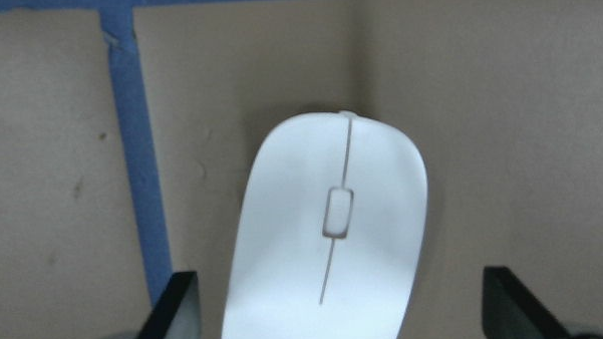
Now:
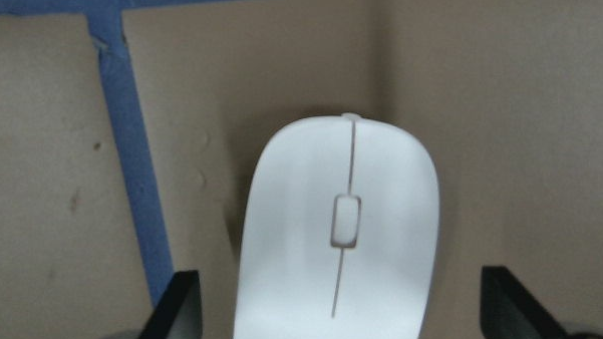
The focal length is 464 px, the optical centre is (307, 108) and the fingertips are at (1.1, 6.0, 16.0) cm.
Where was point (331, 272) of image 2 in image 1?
[321, 261]
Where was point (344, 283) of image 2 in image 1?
[333, 272]
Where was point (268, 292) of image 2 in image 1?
[263, 278]
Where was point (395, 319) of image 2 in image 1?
[380, 307]
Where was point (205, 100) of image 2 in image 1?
[208, 95]
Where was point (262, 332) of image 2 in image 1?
[255, 316]
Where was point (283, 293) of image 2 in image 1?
[277, 279]
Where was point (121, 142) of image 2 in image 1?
[127, 133]
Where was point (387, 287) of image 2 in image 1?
[376, 276]
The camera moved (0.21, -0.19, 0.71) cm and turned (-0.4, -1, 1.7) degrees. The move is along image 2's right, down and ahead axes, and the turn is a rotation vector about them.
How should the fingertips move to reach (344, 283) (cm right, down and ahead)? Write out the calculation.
Match in image 1: (333, 272)
Lens distortion: small
Without the rotation = (333, 272) rotated by (0.4, 1, -1.7) degrees = (346, 268)
Parallax in y = 268 - 283 = -15 px
Pixels from centre = 268 - 108 = 160 px
Depth = (focal length * move down - pixels from centre * move ahead) / parallax = (464 * (-0.19) - 160 * 0.71) / (-15) = (-88.16 - 113.6) / (-15) = -201.76 / (-15) = 13.5 cm
Right of the camera = (x - centre x) * depth / focal length = (344 - 307) * 13.5 / 464 = 1.1 cm
Down from the camera = (y - centre y) * depth / focal length = (283 - 108) * 13.5 / 464 = 5.1 cm
Offset = (right, down, depth) - fingertips = (1.1, 5.1, 13.5) - (1.1, 6.0, 16.0) = (0.0, -0.9, -2.5) cm
Would the fingertips close on that exact spot? maybe
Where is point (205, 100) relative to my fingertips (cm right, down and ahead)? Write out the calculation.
Match in image 1: (208, 95)
Lens distortion: small
Without the rotation = (208, 95) rotated by (0.4, 1, -1.7) degrees = (216, 95)
Parallax in x = 216 - 205 = 11 px
Pixels from centre = 216 - 307 = -91 px
Depth = (focal length * move right - pixels from centre * move ahead) / parallax = (464 * 0.21 - (-91) * 0.71) / 11 = (97.44 - (-64.61)) / 11 = 162.05 / 11 = 14.7 cm
Right of the camera = (x - centre x) * depth / focal length = (205 - 307) * 14.7 / 464 = -3.2 cm
Down from the camera = (y - centre y) * depth / focal length = (100 - 108) * 14.7 / 464 = -0.3 cm
Offset = (right, down, depth) - fingertips = (-3.2, -0.3, 14.7) - (1.1, 6.0, 16.0) = (-4.3, -6.3, -1.3) cm
Would the fingertips close on that exact spot? no
